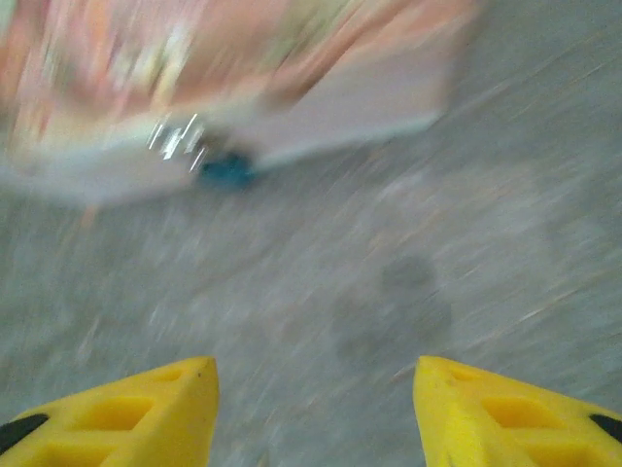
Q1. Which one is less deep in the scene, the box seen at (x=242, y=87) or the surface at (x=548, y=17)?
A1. The closer one is the box seen at (x=242, y=87).

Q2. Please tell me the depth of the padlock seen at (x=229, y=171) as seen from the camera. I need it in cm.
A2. Estimated at 19.8 centimetres.

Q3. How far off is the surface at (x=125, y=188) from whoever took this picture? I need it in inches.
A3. About 8.8 inches from the camera.

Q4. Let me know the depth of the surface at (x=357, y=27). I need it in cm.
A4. About 13.4 centimetres.

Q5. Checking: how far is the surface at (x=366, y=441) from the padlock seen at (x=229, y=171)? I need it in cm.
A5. Approximately 15.8 centimetres.

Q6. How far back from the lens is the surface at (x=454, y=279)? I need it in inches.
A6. 7.8 inches from the camera.

